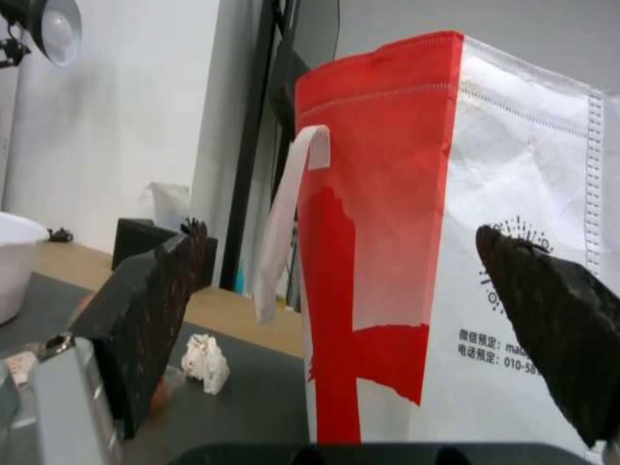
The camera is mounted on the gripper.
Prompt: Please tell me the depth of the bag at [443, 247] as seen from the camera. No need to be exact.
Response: roughly 0.18 meters

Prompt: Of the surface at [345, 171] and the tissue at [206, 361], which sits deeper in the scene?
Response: the tissue at [206, 361]

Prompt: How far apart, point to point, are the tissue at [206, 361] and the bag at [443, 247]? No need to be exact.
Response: roughly 0.34 meters

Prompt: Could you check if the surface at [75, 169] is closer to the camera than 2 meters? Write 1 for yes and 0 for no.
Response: 1

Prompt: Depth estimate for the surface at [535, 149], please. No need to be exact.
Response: roughly 0.19 meters

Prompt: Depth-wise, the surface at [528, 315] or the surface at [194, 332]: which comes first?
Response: the surface at [528, 315]

